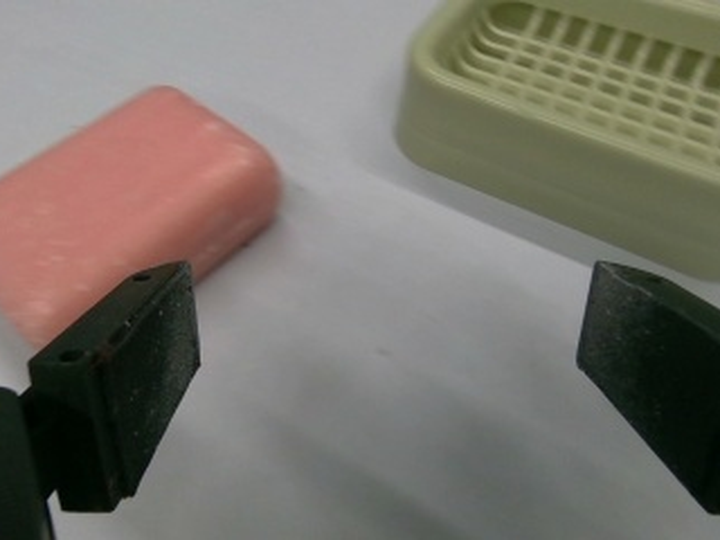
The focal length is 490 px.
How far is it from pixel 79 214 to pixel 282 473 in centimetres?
8.1

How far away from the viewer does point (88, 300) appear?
11.2 cm

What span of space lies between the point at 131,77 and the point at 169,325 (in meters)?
0.153

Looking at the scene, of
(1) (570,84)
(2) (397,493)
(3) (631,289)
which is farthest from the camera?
(1) (570,84)

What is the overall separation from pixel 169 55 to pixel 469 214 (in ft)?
0.462

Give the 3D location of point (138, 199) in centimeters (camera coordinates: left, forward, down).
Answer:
(5.6, 12.2, -1.8)

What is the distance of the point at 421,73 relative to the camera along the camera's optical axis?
145mm

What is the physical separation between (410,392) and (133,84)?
16.0 cm

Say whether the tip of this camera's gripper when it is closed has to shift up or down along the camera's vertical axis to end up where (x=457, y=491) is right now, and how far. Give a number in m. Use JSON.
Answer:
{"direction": "down", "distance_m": 0.045}

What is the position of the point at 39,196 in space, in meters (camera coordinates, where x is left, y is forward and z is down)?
(0.082, 0.122, -0.019)

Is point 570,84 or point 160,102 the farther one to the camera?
point 570,84

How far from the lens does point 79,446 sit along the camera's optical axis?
0.206 ft

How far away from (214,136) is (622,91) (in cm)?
13.2

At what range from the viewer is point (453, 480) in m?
0.116

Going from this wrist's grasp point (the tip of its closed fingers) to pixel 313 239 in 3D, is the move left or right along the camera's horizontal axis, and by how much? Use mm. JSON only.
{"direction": "left", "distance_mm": 20}

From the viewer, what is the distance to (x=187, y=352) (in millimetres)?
89

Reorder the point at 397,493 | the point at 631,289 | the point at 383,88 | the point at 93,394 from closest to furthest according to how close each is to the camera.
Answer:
the point at 93,394 < the point at 631,289 < the point at 397,493 < the point at 383,88

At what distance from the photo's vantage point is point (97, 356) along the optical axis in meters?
0.063

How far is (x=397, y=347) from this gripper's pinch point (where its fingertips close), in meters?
0.026

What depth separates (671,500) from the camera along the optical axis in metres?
0.114

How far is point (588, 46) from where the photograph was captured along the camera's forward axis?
0.176 metres

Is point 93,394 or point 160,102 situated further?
point 160,102

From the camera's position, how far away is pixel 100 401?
63 millimetres

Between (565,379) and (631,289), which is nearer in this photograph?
(631,289)

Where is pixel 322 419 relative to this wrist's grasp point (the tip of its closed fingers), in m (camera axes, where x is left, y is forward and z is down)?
(0.015, 0.011, 0.031)

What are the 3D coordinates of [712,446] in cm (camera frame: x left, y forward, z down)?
(-4.8, 6.8, 2.4)

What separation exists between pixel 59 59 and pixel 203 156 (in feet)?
0.406
